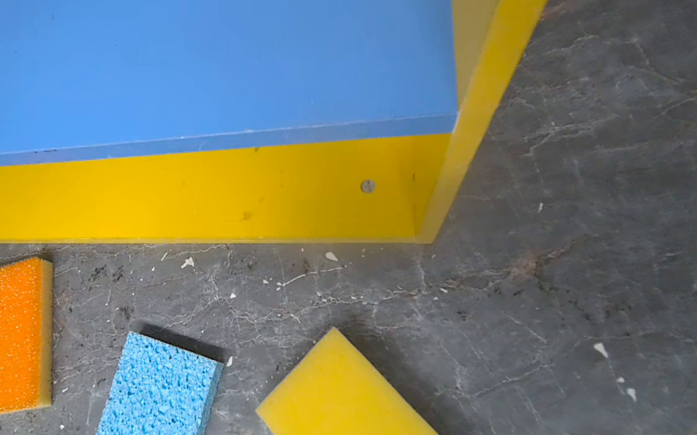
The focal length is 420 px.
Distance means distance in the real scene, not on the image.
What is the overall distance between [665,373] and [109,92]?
1.086 feet

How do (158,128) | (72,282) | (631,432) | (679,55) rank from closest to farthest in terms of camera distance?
(158,128)
(631,432)
(72,282)
(679,55)

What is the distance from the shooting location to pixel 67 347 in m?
0.29

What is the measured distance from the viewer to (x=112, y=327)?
291 mm

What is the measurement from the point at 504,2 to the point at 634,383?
0.23m

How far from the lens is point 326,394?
0.25m

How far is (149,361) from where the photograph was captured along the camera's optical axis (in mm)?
269

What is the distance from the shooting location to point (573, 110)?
338mm

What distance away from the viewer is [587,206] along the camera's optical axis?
1.030ft

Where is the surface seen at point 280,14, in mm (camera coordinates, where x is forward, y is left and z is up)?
(198, 33, 87)

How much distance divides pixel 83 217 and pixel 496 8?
0.32m

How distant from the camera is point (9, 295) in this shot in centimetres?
28.1

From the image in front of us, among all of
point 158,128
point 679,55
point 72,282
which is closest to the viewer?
point 158,128

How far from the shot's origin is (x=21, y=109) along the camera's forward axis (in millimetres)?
191

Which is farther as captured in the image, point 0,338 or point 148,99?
point 0,338

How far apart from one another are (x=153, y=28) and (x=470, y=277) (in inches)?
9.35

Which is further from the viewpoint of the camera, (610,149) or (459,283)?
(610,149)

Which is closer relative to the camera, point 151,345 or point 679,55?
point 151,345

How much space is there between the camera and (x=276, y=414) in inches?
9.55

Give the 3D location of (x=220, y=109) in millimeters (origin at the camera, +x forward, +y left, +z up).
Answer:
(183, 58, 46)

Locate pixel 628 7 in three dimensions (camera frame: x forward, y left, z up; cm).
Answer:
(36.2, -18.0, 13.1)

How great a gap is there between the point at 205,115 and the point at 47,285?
23.9 cm

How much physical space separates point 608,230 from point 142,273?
318 millimetres
